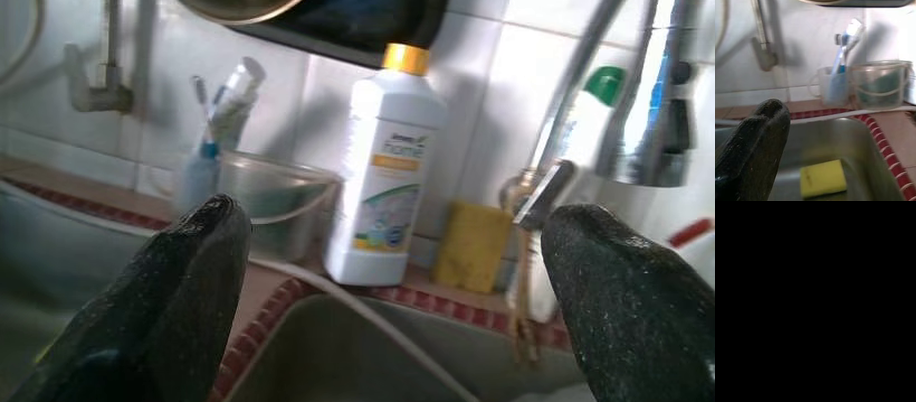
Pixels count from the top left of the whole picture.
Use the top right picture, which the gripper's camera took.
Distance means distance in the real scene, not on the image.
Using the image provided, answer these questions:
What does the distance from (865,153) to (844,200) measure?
0.107 meters

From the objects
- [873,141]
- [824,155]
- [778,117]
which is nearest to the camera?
[778,117]

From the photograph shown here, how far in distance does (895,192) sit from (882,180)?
0.046 meters

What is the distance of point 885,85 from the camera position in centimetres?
38.9

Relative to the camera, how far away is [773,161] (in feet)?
0.274

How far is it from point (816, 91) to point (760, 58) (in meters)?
0.155

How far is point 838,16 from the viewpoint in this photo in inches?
17.82

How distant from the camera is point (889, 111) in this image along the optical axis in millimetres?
422

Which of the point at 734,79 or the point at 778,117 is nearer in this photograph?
the point at 778,117

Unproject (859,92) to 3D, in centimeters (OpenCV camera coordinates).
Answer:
(8.8, -1.6, 41.3)

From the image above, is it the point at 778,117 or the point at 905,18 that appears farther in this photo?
the point at 905,18

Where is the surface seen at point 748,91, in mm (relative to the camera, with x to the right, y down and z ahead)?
(-153, -21, 513)

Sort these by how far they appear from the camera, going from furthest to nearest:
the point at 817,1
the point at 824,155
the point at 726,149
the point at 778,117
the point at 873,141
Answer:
the point at 824,155 → the point at 817,1 → the point at 873,141 → the point at 778,117 → the point at 726,149

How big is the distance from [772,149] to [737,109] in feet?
1.488

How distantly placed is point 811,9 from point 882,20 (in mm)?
159

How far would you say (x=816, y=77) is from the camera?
50.3 centimetres

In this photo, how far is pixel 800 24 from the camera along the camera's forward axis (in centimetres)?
45.8

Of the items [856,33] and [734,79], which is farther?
[734,79]

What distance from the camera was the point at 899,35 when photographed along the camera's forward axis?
0.469m

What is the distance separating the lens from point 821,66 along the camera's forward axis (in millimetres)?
494

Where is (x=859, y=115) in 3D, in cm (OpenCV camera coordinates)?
(9.1, 3.0, 42.9)

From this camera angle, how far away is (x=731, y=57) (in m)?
0.482

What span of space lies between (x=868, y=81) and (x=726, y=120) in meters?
0.297
